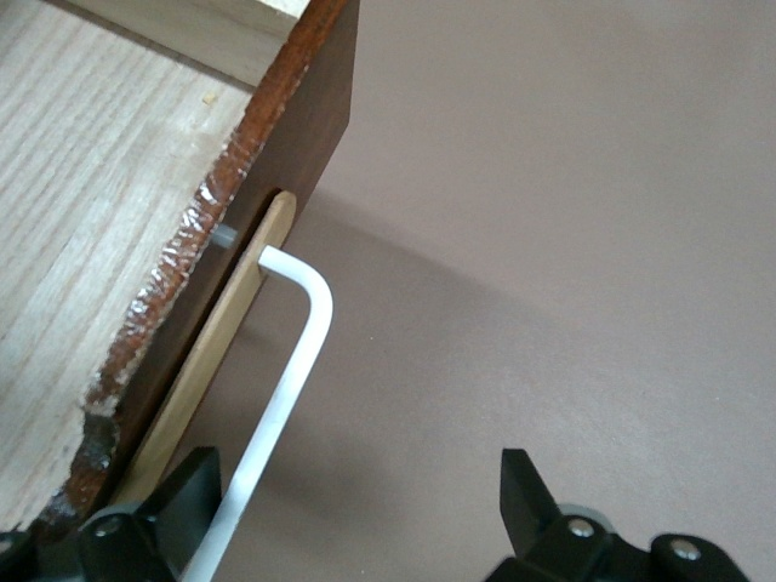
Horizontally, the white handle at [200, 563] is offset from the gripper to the left.
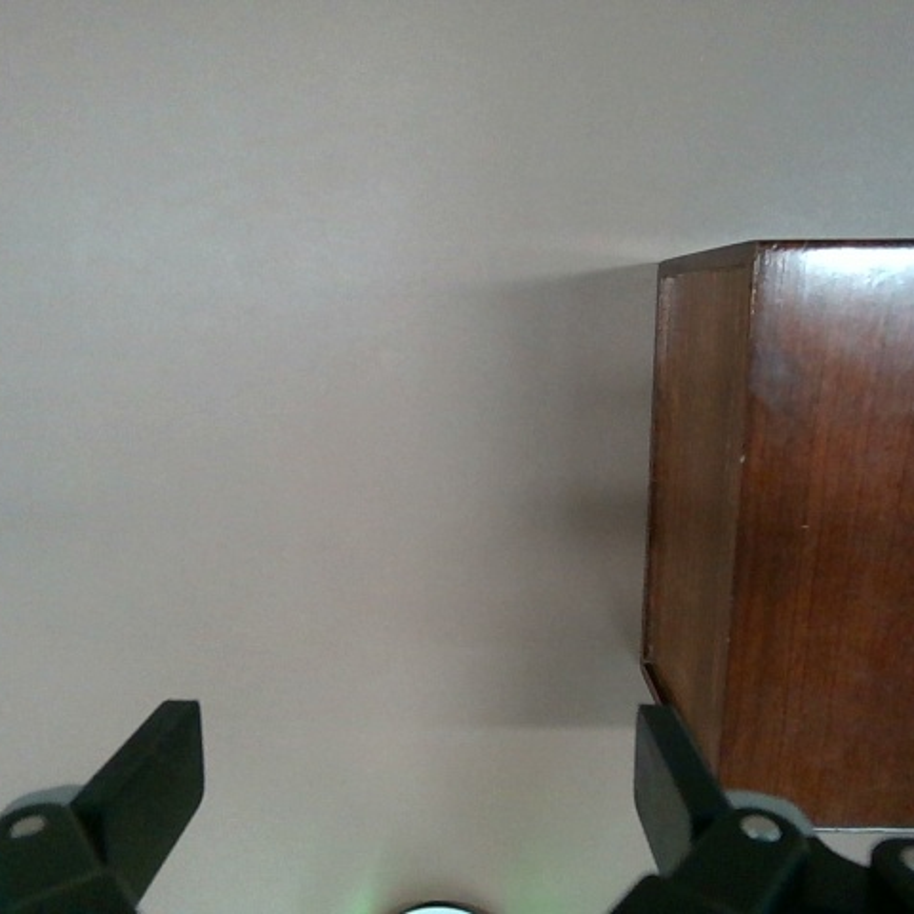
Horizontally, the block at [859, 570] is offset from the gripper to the right.
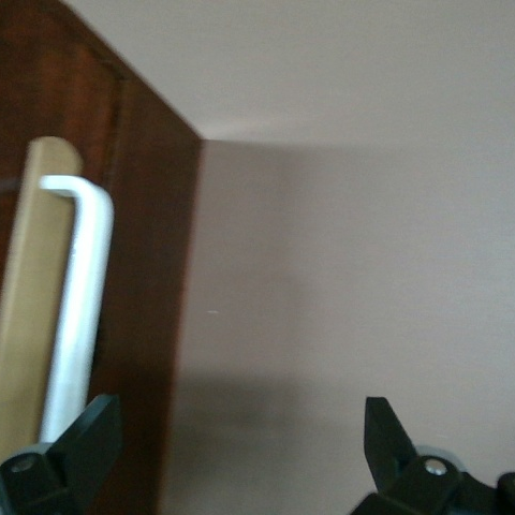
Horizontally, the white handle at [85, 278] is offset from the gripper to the left.
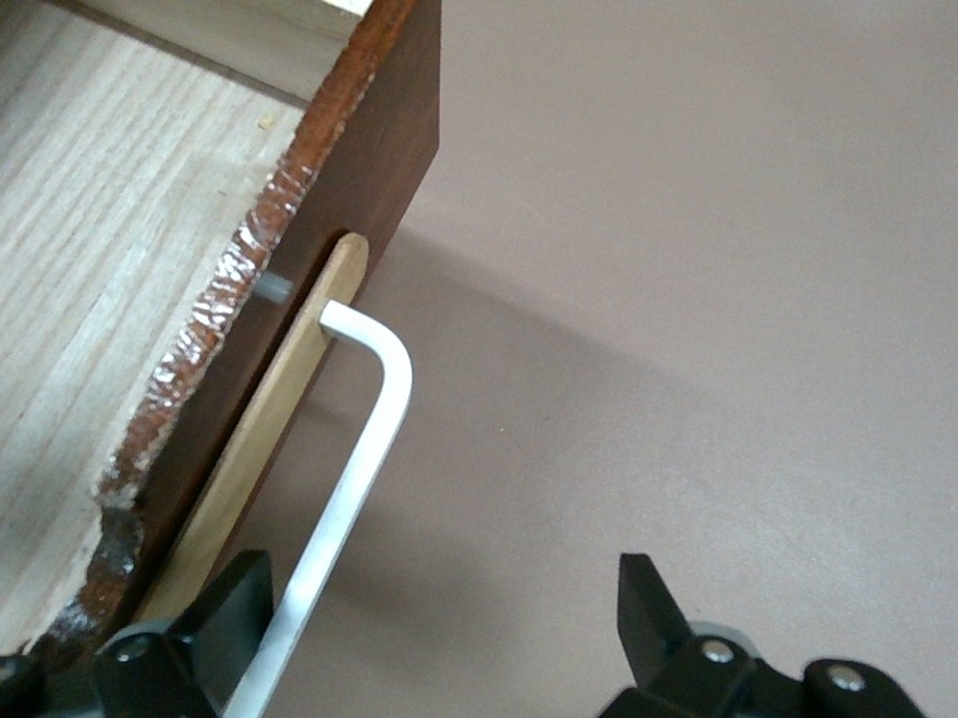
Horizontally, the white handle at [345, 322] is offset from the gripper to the left.
